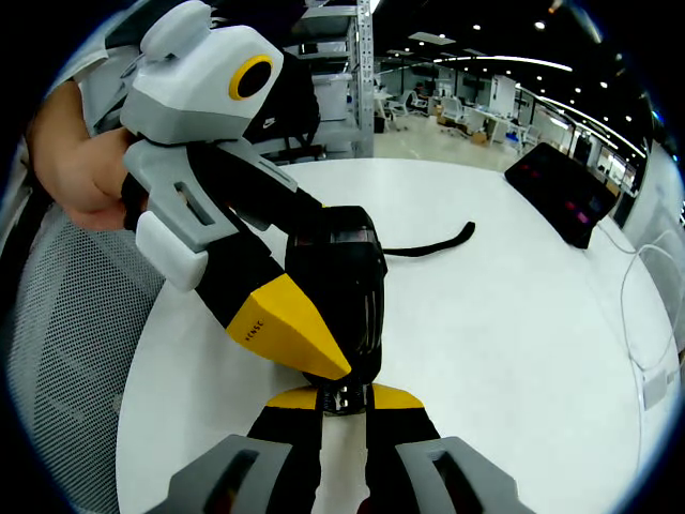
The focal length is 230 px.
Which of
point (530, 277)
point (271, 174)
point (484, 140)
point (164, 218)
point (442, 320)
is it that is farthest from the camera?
point (484, 140)

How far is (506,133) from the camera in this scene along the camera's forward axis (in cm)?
293.6

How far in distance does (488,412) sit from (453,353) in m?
0.054

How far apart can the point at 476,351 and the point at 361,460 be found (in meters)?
0.112

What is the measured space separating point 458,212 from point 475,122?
172.58 inches

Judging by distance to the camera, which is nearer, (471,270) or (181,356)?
(181,356)

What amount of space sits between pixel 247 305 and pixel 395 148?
304.2 centimetres

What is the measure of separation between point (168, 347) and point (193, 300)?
0.054 m

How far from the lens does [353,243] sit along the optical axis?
0.308 ft

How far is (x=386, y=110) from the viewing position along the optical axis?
363.3 cm

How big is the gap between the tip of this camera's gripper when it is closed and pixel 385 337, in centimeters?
4.2

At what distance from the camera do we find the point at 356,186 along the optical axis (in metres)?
0.312

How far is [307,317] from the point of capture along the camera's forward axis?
0.084 metres

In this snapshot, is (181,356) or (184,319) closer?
(181,356)

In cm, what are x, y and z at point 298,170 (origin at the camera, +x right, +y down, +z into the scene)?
(-8.5, -18.4, 37.3)

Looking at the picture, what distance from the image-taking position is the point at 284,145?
30.89 inches

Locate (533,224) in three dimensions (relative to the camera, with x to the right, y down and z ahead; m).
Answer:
(0.290, -0.075, 0.254)

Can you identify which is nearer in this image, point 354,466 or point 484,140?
point 354,466

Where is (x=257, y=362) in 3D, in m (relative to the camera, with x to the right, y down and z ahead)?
(-0.063, 0.064, 0.145)

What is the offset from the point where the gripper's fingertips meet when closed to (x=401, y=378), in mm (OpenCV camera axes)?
(33, 8, 9)

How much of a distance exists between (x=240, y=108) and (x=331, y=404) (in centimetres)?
17.0

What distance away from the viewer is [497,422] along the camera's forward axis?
4.06 inches

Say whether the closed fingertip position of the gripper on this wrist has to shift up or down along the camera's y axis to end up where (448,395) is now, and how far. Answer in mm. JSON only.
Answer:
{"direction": "down", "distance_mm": 19}

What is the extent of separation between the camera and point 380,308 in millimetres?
99

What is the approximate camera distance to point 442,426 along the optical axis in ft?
0.359

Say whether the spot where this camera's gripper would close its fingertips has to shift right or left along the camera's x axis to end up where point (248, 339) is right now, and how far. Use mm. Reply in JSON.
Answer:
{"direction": "left", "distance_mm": 40}

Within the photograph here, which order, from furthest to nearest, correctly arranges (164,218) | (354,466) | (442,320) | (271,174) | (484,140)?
(484,140) > (442,320) > (271,174) > (354,466) > (164,218)
